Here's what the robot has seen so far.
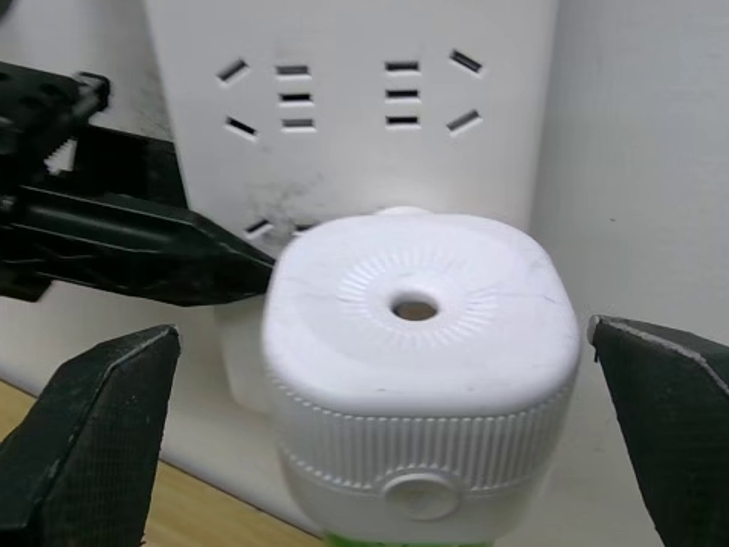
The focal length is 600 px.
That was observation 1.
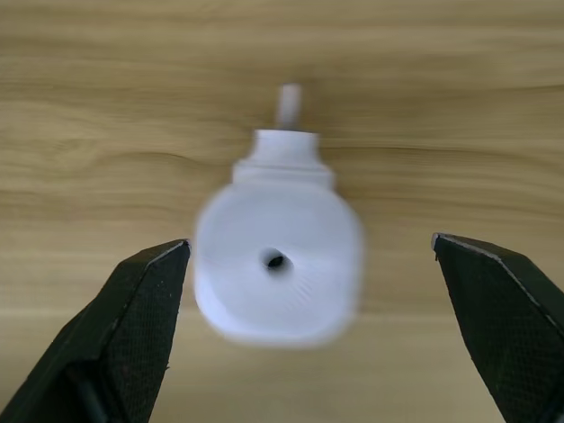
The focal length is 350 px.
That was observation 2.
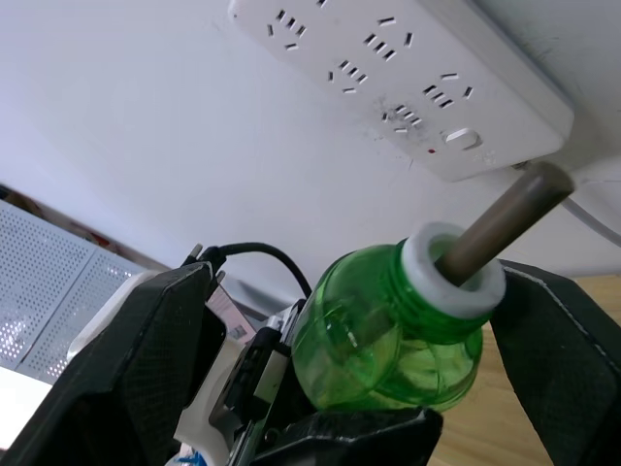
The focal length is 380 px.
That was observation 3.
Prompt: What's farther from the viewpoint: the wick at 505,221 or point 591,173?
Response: Point 591,173

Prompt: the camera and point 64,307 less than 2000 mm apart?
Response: Yes

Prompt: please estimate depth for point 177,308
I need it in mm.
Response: 79 mm

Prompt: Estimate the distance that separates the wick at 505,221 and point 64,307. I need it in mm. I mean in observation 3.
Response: 1297 mm

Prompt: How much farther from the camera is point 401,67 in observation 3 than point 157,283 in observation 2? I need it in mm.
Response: 112 mm

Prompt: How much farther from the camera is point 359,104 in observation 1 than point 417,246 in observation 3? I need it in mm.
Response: 51 mm

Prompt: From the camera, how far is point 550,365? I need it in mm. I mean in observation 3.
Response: 72 mm

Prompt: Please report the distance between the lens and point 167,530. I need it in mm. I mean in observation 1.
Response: 359 mm

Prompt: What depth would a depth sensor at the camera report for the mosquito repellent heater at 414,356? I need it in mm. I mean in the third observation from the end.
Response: 96 mm

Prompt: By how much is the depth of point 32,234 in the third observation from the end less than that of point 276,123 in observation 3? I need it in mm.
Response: 196 mm

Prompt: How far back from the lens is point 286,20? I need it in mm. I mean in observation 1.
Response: 123 mm

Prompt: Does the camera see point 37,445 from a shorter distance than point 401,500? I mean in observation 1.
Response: Yes

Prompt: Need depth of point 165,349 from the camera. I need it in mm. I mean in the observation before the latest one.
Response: 82 mm

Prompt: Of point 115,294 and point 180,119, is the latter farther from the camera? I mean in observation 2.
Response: Yes

